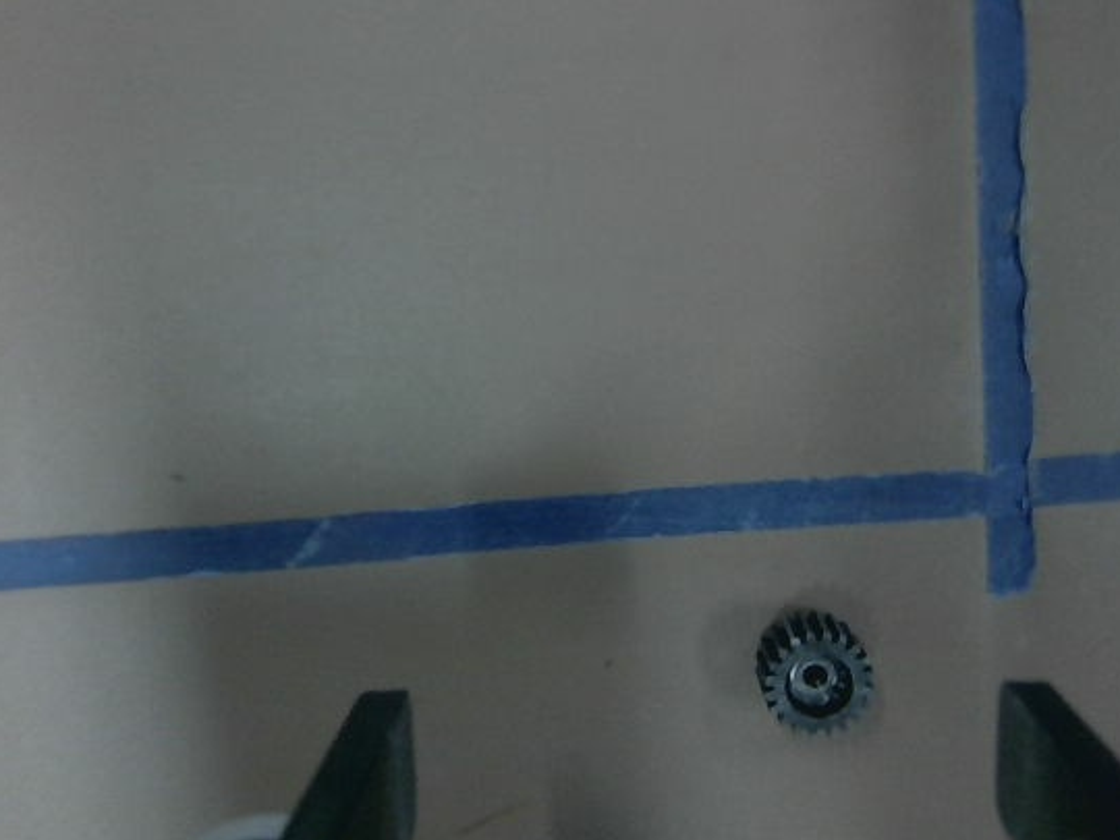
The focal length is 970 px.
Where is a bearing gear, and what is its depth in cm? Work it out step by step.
Position in the image: (814, 670)
Edges: (806, 613), (821, 730)
Size in pixels = √((821 - 806)² + (730 - 613)²) = 118 px
Real size ≈ 2.5 cm
Distance = focal length · real size / size in pixels = 970 · 2.5 / 118 = 20.6 cm
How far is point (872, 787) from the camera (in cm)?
20.4
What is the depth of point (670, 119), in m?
0.188
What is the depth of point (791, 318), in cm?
19.3
